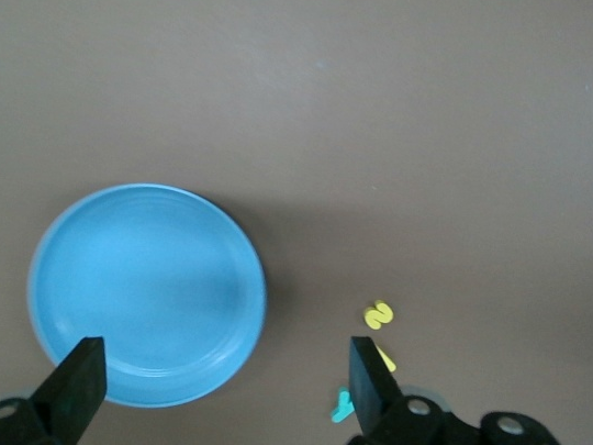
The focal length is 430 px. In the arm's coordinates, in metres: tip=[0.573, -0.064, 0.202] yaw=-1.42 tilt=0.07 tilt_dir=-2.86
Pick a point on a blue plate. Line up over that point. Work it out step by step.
Blue plate: at (147, 292)
Going straight down, the gripper lands at: (240, 226)
Gap right in the image ≈ -0.084 m
Gap up in the image ≈ -0.063 m
Image right, in the arm's axes = (cos(yaw), sin(yaw)) = (cos(-1.42), sin(-1.42)) = (0.150, -0.989)
Image up, in the arm's axes = (-sin(yaw), cos(yaw)) = (0.989, 0.150)
Move = gap right × image right + gap up × image up = -0.084 × (0.150, -0.989) + (-0.063) × (0.989, 0.150) = (-0.075, 0.074) m
New position = tip + move = (0.573, -0.064) + (-0.075, 0.074) = (0.498, 0.010) m
Distance to move = √((-0.075)² + 0.074²) = 0.105 m
Lined up before the move (within 0.02 m)? 0.105 ≥ 0.02, so no
